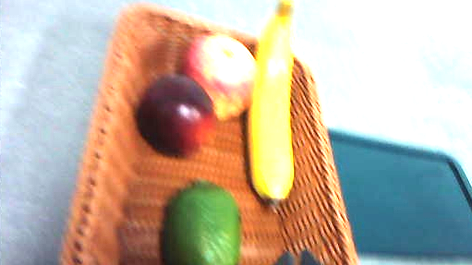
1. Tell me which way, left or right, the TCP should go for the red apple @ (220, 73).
Left.
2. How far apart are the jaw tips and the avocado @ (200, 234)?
Something like 16 cm.
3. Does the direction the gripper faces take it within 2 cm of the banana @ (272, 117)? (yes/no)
no
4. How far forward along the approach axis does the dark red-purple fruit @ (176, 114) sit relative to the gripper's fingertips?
Around 21 cm to go.
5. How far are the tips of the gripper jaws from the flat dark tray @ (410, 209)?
I estimate 38 cm.
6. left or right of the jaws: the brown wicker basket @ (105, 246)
That's left.
